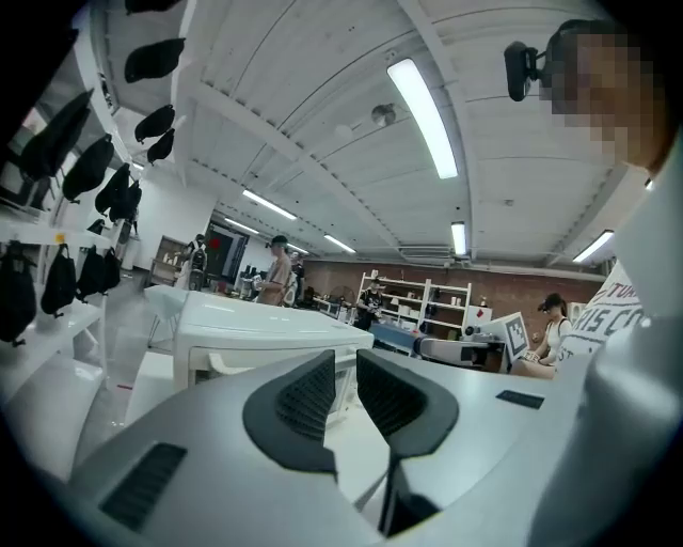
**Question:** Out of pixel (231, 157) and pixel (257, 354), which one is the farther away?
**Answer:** pixel (231, 157)

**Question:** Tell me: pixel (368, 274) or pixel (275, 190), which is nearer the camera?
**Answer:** pixel (275, 190)

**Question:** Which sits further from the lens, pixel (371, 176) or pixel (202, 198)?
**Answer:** pixel (202, 198)

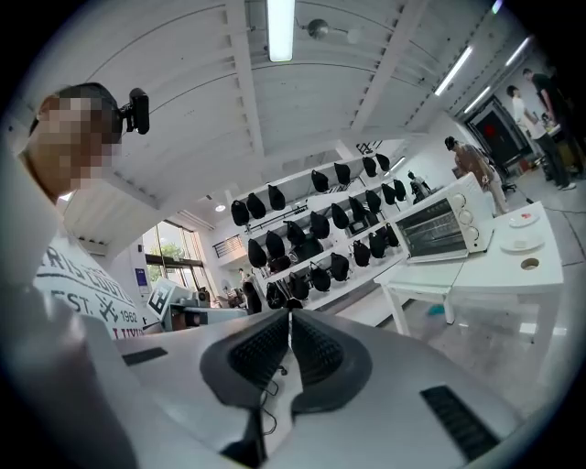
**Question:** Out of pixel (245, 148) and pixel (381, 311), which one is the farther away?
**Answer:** pixel (245, 148)

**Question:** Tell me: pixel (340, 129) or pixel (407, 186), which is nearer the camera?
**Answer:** pixel (340, 129)

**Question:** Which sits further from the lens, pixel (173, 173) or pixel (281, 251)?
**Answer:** pixel (173, 173)

